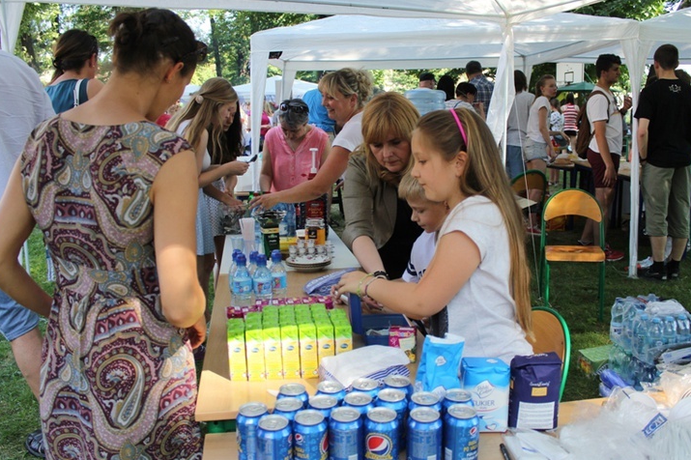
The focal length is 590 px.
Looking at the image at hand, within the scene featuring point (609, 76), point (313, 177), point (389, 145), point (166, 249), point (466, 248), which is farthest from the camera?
point (609, 76)

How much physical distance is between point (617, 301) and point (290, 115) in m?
2.55

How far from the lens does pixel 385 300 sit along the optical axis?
190 centimetres

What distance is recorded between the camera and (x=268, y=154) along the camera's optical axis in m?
4.60

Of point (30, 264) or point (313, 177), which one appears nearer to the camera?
point (313, 177)

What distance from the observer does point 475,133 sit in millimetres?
1854

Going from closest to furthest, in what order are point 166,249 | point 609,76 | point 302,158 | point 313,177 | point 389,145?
point 166,249, point 389,145, point 313,177, point 302,158, point 609,76

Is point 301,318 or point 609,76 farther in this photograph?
point 609,76

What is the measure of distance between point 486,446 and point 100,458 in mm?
1001

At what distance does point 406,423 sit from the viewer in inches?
53.9

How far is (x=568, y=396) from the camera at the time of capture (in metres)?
3.55

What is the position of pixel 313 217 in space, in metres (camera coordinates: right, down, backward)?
(-0.19, -0.07, -3.49)

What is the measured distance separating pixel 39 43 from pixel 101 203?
2653cm

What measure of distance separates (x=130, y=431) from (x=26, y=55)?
22479 mm

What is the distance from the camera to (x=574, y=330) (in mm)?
4561

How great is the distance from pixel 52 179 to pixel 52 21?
24025mm

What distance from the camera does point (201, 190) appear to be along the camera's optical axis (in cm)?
382

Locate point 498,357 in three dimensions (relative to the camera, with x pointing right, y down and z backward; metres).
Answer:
(0.47, 0.39, -1.81)

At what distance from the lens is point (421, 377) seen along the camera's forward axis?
1549 millimetres

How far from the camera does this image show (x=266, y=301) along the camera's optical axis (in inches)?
91.3

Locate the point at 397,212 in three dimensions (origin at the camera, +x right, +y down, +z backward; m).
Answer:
(0.26, -0.09, -2.97)

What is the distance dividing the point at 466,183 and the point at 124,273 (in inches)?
41.3
